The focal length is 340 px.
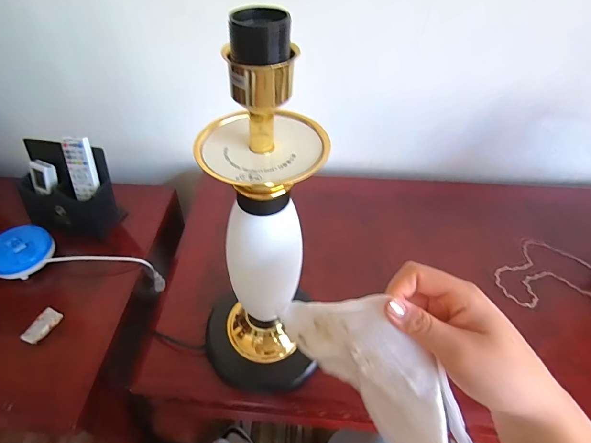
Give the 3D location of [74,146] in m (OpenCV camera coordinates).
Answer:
(-0.391, -0.132, 0.555)

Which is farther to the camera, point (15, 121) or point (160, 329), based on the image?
point (15, 121)

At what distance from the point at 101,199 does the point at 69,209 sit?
0.218 ft

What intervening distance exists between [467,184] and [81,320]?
838 mm

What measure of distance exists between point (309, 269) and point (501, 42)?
1.829ft

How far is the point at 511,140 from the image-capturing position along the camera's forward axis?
77.2 centimetres

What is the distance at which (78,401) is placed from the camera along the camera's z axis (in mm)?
436

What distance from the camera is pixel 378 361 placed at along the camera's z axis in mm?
255

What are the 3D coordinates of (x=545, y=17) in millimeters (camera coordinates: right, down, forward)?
(429, -355, 630)

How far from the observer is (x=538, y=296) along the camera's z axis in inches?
23.55

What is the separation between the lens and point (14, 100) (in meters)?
0.697

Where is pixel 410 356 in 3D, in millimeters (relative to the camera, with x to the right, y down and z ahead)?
(79, 95, 249)

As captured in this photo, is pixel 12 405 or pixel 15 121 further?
pixel 15 121

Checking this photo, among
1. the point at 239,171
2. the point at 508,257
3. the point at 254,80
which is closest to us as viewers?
the point at 254,80

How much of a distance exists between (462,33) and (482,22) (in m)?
0.035

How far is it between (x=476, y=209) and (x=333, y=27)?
482mm

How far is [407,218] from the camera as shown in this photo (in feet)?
2.344

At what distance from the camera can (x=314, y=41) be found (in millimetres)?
723

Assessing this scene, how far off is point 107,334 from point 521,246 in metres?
0.749

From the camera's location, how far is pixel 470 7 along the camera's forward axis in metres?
0.651

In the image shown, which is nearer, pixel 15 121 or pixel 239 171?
pixel 239 171

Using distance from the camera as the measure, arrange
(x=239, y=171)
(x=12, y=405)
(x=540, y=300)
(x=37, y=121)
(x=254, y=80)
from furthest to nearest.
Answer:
(x=37, y=121) > (x=540, y=300) > (x=12, y=405) > (x=239, y=171) > (x=254, y=80)

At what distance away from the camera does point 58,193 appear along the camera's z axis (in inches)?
23.51
